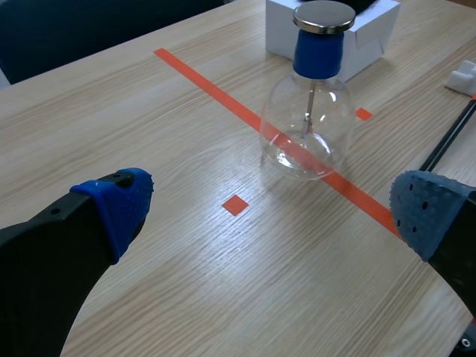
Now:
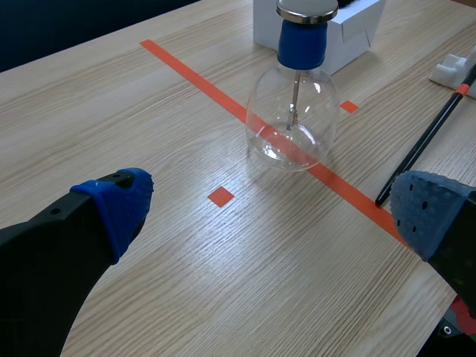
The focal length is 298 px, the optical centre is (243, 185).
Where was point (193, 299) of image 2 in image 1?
[208, 309]
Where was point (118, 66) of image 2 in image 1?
[132, 75]
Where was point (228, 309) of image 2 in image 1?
[244, 320]
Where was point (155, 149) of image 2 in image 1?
[169, 157]
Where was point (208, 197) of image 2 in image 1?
[222, 205]
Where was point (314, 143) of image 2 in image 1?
[329, 152]
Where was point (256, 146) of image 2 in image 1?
[270, 154]
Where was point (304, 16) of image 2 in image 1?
[321, 27]
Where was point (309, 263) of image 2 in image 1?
[325, 274]
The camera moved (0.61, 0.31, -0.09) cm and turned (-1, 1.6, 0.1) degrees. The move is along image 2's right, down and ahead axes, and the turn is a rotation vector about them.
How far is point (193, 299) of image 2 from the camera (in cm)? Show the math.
Match in image 1: (208, 309)
Lens distortion: small
With the camera's turn undone = (208, 309) rotated by (1, -1.6, -0.1) degrees = (200, 303)
Shift in x = 200 − 193 = 7 px, too small to triangulate
Depth ≈ 23.8 cm
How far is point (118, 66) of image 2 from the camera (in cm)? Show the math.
Match in image 1: (132, 75)
Lens distortion: small
With the camera's turn undone = (132, 75) rotated by (1, -1.6, -0.1) degrees = (121, 68)
Shift in x = 121 − 118 = 3 px, too small to triangulate
Depth ≈ 43.9 cm
